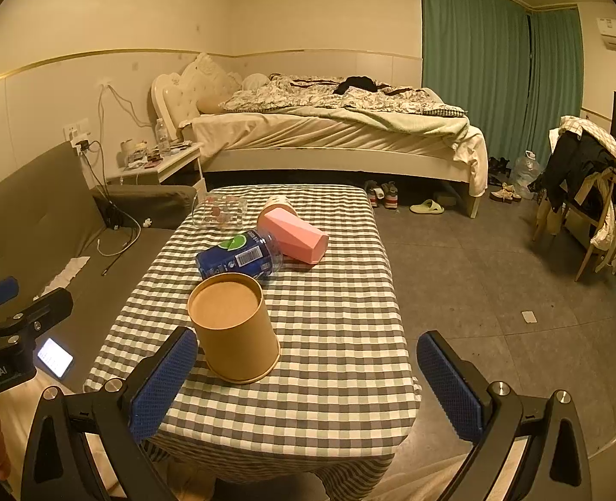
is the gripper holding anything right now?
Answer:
no, its jaws are open and it isn't holding anything.
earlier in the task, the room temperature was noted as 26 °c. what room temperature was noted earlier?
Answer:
26 °c
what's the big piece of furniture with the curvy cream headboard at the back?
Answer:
it's a bed with rumpled bedding on it.
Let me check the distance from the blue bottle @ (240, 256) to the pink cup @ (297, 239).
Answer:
8.9 centimetres
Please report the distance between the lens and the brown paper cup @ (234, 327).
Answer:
20.7 centimetres
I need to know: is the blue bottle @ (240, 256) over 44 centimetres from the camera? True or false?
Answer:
false
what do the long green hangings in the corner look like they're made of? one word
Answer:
fabric
